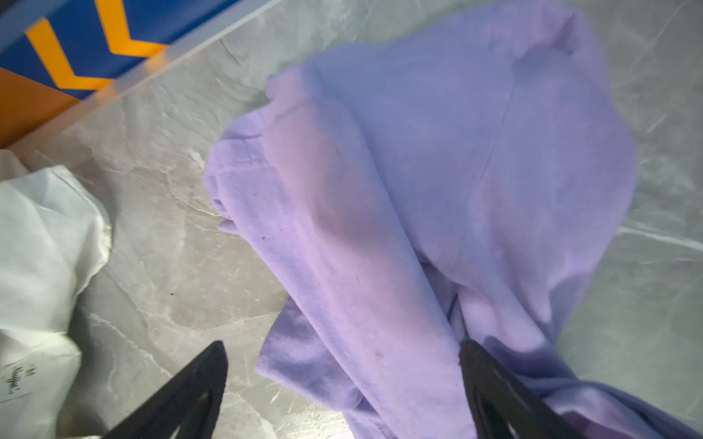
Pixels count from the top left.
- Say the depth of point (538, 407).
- 0.062 metres
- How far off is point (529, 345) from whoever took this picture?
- 0.123 metres
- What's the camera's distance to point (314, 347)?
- 0.185 metres
